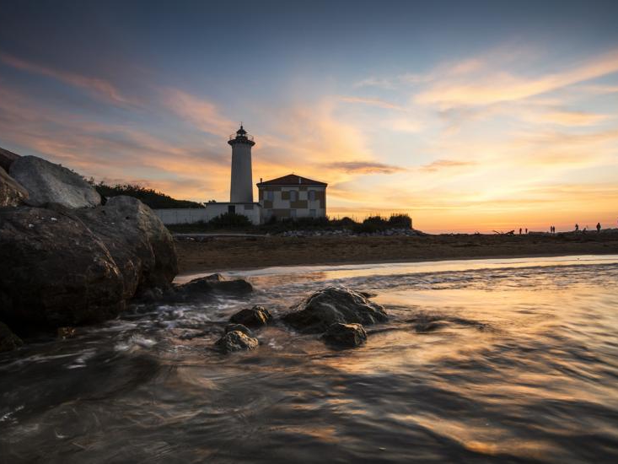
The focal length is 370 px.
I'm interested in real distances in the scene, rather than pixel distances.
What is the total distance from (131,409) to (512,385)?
306 centimetres

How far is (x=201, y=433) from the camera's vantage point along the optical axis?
2.43 meters

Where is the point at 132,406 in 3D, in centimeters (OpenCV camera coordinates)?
(-136, 134, 287)

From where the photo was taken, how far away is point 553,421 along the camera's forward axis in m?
2.50

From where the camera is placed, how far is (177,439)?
7.75 ft

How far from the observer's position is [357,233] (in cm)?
3122

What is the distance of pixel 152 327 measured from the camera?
5.37 metres

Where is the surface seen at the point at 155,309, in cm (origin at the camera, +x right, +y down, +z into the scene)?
(-271, 136, 658)

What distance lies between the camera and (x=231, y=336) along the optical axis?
4.39 m

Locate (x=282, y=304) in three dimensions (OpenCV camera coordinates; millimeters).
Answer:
(-473, 1315, 6773)

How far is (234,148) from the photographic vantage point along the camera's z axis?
39.4 m

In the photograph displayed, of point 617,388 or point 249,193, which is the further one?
point 249,193

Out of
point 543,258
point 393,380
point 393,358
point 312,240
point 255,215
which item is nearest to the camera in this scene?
point 393,380

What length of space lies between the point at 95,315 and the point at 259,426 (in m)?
3.75

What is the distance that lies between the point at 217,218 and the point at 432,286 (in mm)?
29090

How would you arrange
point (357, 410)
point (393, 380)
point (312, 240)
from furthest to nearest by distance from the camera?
point (312, 240) → point (393, 380) → point (357, 410)

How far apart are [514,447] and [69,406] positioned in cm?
317

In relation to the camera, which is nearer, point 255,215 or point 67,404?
point 67,404

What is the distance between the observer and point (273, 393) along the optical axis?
304 cm

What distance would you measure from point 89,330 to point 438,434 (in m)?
4.66

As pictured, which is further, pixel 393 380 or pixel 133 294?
pixel 133 294

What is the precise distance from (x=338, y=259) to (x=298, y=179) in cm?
2750

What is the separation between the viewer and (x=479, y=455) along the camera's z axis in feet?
6.90
